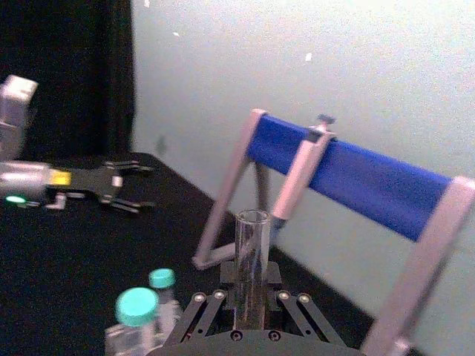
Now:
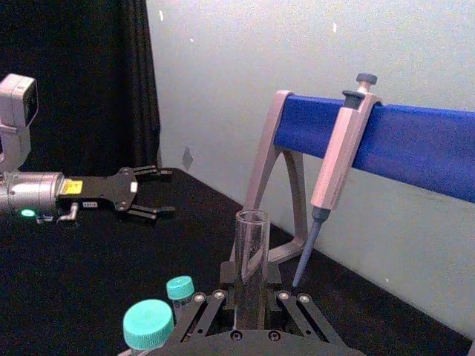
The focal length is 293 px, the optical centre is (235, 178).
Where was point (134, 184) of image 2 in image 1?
[118, 178]
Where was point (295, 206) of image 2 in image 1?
[259, 207]
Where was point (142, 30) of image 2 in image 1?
[124, 12]
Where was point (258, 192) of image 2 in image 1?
[229, 195]
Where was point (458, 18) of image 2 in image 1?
[401, 75]
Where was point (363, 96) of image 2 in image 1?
[322, 134]
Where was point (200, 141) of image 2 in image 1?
[174, 132]
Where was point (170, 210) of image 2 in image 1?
[149, 205]
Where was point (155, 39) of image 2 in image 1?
[137, 23]
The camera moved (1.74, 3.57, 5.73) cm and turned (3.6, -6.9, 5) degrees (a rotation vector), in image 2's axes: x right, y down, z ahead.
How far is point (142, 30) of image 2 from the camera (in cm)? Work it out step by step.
Match in image 1: (124, 12)
Lens distortion: small
With the camera's turn undone = (124, 12) rotated by (-3.6, 6.9, -5) degrees = (153, 49)
Disparity in y = 49 - 30 = 19 px
Pixels from centre = 49 - 178 = -129 px
Depth = (focal length × move down - pixels from centre × move ahead) / disparity = (293 × 3.57 - (-129) × 5.73) / 19 = (1046.01 - (-739.17)) / 19 = 1785.18 / 19 = 94.0 cm
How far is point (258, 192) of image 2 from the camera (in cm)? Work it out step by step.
Match in image 1: (229, 195)
Lens distortion: small
With the camera's turn undone = (229, 195) rotated by (-3.6, 6.9, -5) degrees = (267, 213)
Disparity in y = 213 - 192 = 21 px
Pixels from centre = 213 - 178 = 35 px
Depth = (focal length × move down - pixels from centre × move ahead) / disparity = (293 × 3.57 - 35 × 5.73) / 21 = (1046.01 - 200.55) / 21 = 845.46 / 21 = 40.3 cm
